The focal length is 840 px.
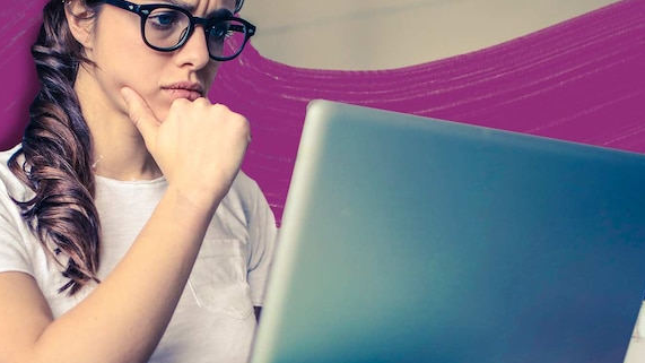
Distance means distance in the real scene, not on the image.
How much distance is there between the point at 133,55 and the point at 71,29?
0.57ft

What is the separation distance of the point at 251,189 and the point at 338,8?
2.83 feet

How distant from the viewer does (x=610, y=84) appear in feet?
6.05

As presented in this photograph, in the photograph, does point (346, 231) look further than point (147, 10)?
No

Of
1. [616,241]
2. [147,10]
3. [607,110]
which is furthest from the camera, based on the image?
[607,110]

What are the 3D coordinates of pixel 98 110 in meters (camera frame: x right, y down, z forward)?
(-0.34, -0.11, 1.26)

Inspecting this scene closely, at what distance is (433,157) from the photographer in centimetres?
63

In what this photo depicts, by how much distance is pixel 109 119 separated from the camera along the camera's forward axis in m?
1.26

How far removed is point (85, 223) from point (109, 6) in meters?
0.30

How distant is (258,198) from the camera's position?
149 cm

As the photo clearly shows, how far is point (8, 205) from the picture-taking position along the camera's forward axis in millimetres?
1131

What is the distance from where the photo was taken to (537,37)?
1.94 metres

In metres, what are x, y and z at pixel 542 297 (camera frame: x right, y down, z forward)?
(0.19, 0.10, 0.71)

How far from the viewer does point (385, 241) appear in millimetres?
624

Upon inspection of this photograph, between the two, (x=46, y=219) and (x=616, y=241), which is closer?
(x=616, y=241)

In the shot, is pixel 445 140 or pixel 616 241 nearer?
pixel 445 140

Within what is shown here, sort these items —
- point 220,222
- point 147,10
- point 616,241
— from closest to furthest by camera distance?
point 616,241 → point 147,10 → point 220,222

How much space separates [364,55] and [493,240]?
152 centimetres

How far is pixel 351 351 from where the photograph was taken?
2.04 feet

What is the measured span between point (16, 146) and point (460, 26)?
45.7 inches

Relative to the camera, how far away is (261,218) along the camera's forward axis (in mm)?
1456

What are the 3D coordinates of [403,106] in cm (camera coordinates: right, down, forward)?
(20, -18, 207)

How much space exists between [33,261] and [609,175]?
0.76m
